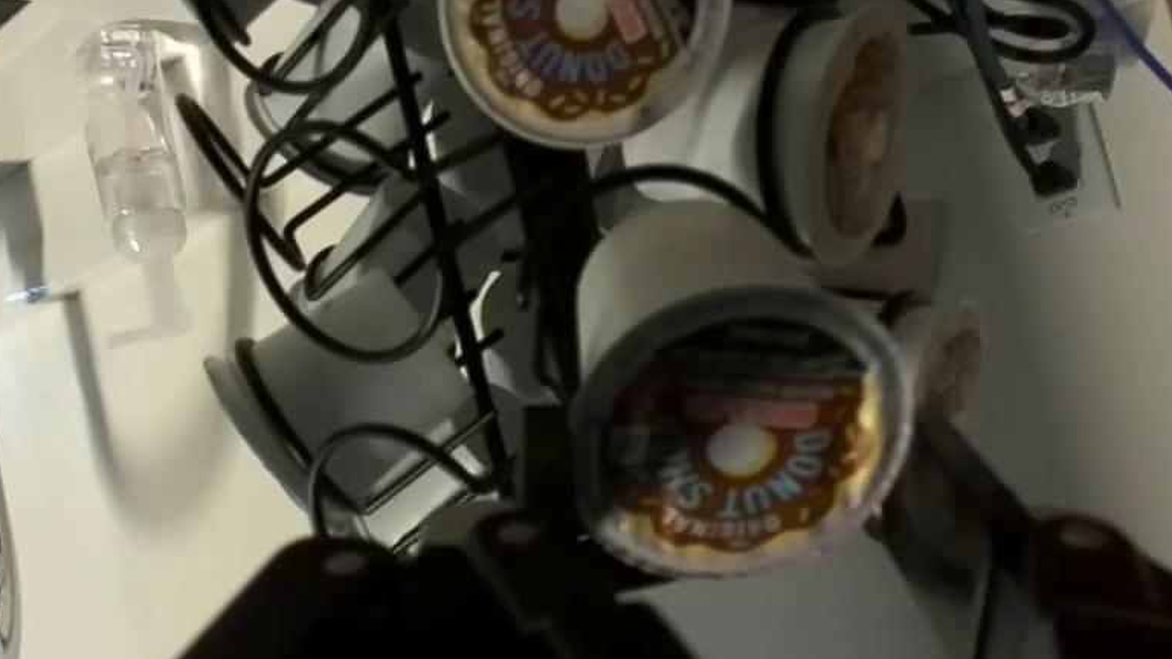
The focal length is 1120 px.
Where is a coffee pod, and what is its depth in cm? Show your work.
Position in the image: (742, 408)
Endpoints: (580, 389), (910, 389)
Size in pixels = 910 - 580 = 330 px
Actual size ~ 4.2 cm
Distance = focal length * actual size / size in pixels = 1120 * 4.2 / 330 = 14.3 cm
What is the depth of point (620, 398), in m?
0.15
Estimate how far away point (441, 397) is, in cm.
25.6
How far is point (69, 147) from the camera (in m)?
0.84
